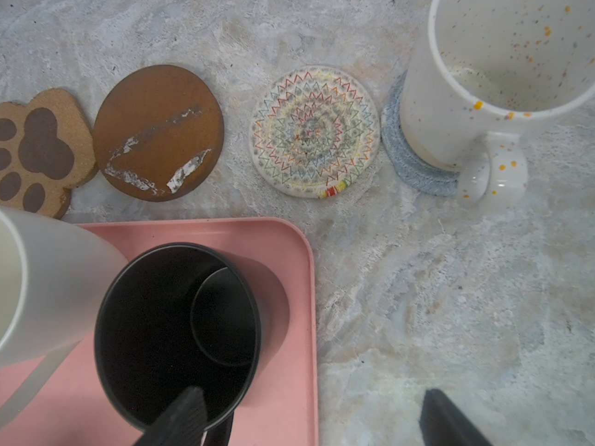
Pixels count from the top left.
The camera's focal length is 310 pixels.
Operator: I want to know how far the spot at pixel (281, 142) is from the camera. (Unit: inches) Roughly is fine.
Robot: 10
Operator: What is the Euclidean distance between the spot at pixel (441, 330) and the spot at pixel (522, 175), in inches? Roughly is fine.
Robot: 5
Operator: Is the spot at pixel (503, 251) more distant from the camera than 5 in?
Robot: Yes.
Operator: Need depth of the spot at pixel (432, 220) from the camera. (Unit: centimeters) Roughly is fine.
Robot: 24
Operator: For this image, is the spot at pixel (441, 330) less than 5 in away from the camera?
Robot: No.
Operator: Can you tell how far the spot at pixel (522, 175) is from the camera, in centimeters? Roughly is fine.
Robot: 14
